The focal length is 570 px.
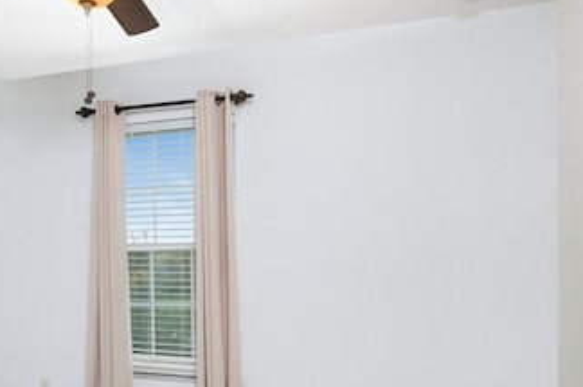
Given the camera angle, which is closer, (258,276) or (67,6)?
(67,6)

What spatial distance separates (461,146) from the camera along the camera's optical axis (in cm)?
319

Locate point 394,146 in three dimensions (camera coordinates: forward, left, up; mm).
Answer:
(3264, -531, 235)

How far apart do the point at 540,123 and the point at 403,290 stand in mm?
1037

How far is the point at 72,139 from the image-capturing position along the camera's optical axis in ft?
12.2

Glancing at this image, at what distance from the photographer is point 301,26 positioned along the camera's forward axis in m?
3.15

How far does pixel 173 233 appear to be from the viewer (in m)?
3.53

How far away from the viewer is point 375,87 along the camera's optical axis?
131 inches

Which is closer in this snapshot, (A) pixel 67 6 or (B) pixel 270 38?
(A) pixel 67 6

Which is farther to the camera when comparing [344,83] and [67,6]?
[344,83]

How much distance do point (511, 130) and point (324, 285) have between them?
47.5 inches

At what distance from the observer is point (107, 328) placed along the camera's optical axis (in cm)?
338

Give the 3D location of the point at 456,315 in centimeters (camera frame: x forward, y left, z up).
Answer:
(308, -83, -64)

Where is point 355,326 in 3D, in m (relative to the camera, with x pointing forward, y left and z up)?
(3.18, -0.34, -0.74)

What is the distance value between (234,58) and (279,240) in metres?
1.13

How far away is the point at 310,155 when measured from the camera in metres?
3.35

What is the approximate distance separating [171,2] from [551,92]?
1.88 meters

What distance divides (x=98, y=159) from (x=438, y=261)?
2.11m

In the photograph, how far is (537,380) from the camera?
2.96 metres

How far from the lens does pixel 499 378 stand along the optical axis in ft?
9.85

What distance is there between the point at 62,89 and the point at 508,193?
280cm
